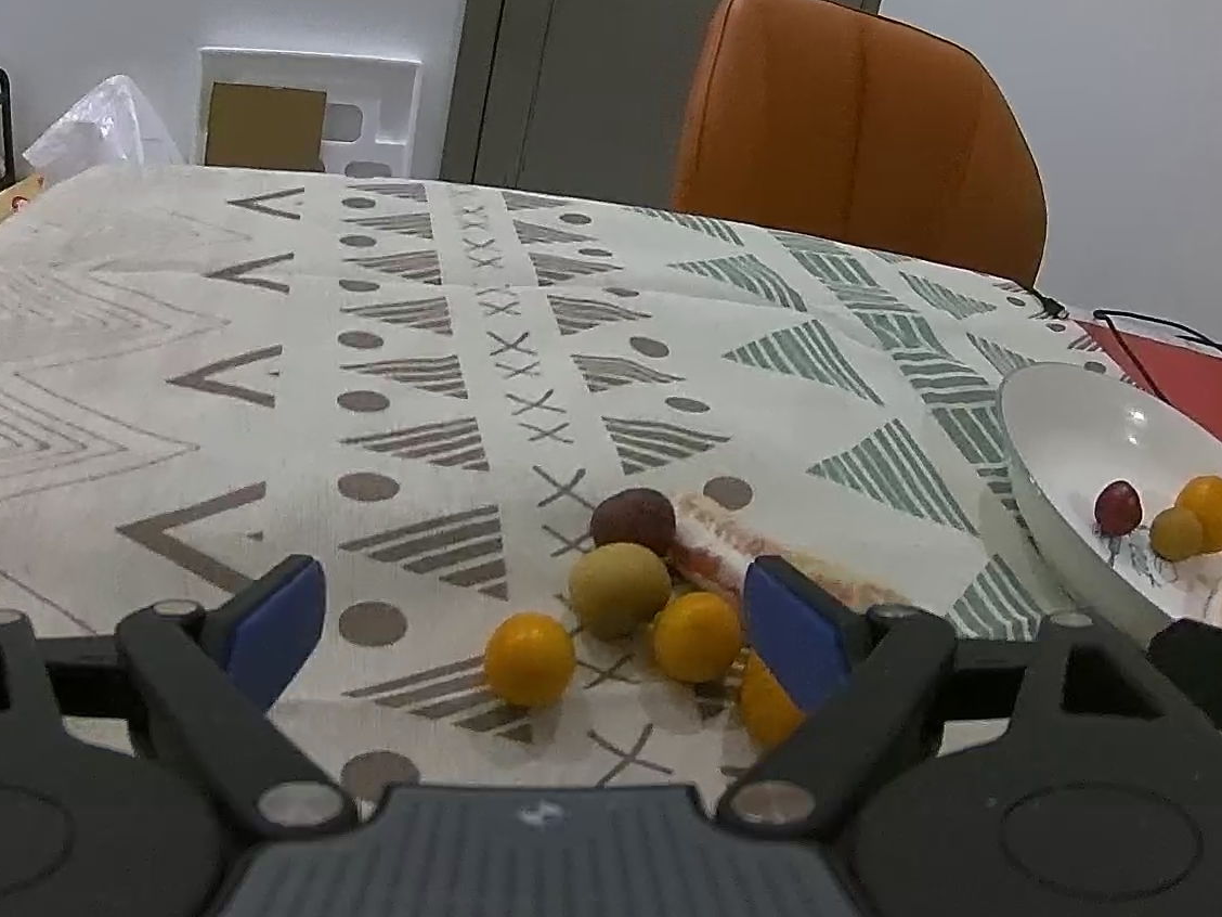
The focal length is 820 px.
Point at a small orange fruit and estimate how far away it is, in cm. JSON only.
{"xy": [529, 658], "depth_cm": 19.2}
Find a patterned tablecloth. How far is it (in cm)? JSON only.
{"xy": [137, 369], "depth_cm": 28.0}
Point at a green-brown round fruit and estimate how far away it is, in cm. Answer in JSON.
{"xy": [619, 591], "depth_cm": 21.8}
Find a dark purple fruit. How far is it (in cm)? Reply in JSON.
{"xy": [632, 520], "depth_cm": 23.9}
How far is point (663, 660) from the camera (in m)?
0.210
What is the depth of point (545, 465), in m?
0.274
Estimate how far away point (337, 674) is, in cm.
19.3
